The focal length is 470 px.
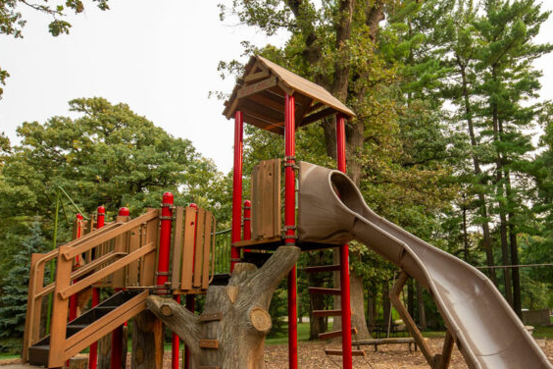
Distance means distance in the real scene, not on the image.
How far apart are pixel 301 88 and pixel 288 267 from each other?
255cm

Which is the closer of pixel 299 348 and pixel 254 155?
pixel 299 348

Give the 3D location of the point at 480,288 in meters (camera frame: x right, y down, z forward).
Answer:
(2.16, 1.09, 4.67)

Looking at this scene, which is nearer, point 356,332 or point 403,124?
point 356,332

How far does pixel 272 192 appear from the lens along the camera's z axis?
619cm

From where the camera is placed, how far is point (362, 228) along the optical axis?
5.60 m

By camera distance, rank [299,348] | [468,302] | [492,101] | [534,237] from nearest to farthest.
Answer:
1. [468,302]
2. [299,348]
3. [492,101]
4. [534,237]

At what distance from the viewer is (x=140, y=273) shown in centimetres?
624

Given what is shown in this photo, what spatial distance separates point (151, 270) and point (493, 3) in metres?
20.3

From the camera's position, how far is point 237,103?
7560mm

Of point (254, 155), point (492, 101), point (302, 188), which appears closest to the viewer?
point (302, 188)

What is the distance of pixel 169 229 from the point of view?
20.3 ft

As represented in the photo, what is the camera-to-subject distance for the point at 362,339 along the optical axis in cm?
1171

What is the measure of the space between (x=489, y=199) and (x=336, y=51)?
477 inches

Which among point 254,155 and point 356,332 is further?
point 254,155

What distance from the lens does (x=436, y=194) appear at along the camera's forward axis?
13010 mm

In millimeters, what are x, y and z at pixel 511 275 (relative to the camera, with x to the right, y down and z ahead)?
(11555, 4463, 21591)

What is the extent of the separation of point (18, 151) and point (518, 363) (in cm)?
2398

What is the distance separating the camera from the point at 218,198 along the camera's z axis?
56.4ft

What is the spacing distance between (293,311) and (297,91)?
313 cm

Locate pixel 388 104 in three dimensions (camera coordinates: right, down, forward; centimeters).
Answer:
(278, -196, 1134)

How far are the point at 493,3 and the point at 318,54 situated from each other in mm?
12779

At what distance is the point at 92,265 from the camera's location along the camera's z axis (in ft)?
19.1
